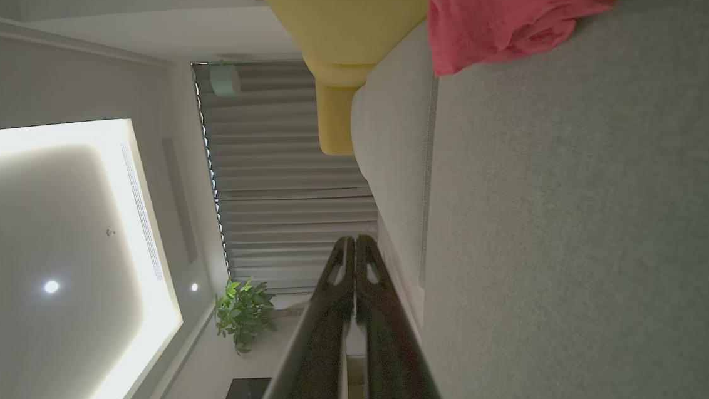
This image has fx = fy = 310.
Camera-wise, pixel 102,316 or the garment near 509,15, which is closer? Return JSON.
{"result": "garment near 509,15"}

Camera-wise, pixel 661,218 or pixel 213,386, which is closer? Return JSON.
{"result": "pixel 661,218"}

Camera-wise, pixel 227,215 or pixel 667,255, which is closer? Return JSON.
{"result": "pixel 667,255"}

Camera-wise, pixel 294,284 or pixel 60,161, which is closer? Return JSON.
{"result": "pixel 60,161"}

